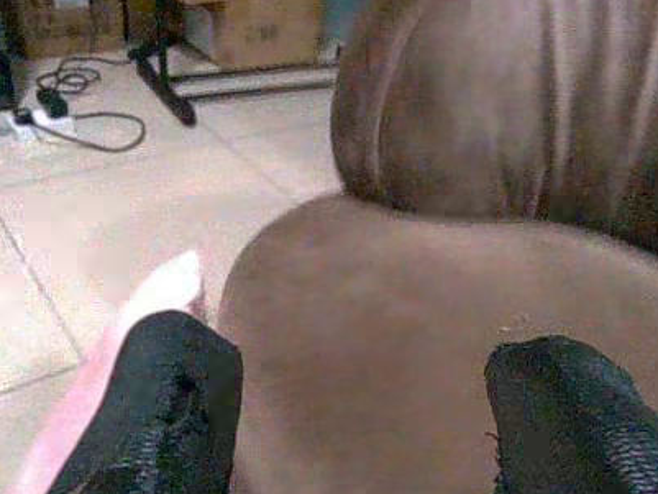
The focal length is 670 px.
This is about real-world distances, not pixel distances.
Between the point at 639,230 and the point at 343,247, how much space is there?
32.5 centimetres

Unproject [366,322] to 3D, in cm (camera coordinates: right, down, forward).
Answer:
(2.9, 6.0, 52.1)

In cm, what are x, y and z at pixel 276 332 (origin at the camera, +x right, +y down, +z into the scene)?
(-4.2, 6.9, 52.6)

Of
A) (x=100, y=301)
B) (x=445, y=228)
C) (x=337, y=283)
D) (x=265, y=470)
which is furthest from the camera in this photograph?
(x=100, y=301)

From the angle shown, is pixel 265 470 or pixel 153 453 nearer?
pixel 153 453

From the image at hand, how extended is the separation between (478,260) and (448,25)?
0.723 feet

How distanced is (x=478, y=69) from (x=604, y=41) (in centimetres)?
12.7

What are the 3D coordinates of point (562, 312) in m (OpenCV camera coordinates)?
(0.196, 0.056, 0.564)

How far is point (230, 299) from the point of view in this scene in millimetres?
589

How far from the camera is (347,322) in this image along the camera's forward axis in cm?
52.2

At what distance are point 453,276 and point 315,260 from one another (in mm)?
123

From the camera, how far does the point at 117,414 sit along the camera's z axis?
69mm

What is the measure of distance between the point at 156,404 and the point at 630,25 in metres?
0.703

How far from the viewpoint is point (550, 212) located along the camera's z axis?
0.731m

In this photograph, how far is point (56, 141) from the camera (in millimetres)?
1500

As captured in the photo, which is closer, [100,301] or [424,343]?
[424,343]

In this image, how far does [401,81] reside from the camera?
648 mm

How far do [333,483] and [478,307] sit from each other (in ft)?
0.664

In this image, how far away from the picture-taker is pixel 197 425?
7.2cm

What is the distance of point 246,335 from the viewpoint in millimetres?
533

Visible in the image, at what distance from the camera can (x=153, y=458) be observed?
0.063m

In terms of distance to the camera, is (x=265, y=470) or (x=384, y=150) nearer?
(x=265, y=470)

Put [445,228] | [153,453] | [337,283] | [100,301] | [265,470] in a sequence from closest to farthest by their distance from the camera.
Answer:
[153,453]
[265,470]
[337,283]
[445,228]
[100,301]
